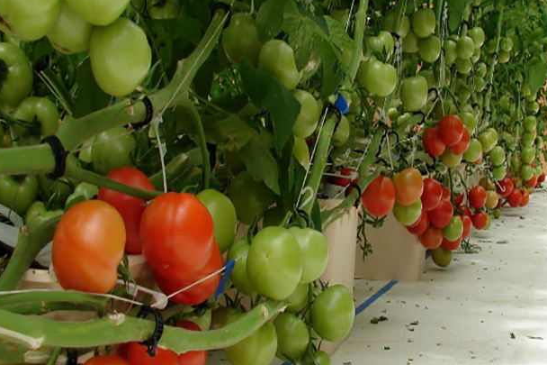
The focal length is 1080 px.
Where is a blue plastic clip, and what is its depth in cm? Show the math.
Position in the image: (225, 278)
Endpoints: (216, 297), (232, 260)
Apparent size = sqrt((232 - 216)^2 + (297 - 260)^2) = 40 px
Real size ≈ 4.2 cm
Distance from the camera = focal length * real size / apparent size = 1080 * 4.2 / 40 = 113.4 cm
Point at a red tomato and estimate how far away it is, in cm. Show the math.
Position in the image: (89, 247)
Endpoints: (82, 291), (96, 200)
Apparent size = sqrt((96 - 82)^2 + (291 - 200)^2) = 92 px
Real size ≈ 7.8 cm
Distance from the camera = focal length * real size / apparent size = 1080 * 7.8 / 92 = 91.6 cm
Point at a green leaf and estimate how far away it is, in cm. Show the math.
Position in the image: (271, 100)
Endpoints: (245, 59), (291, 132)
Apparent size = sqrt((291 - 245)^2 + (132 - 59)^2) = 86 px
Real size ≈ 9.1 cm
Distance from the camera = focal length * real size / apparent size = 1080 * 9.1 / 86 = 114.3 cm
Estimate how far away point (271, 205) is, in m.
1.305
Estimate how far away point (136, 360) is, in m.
1.006
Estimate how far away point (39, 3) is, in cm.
83.4
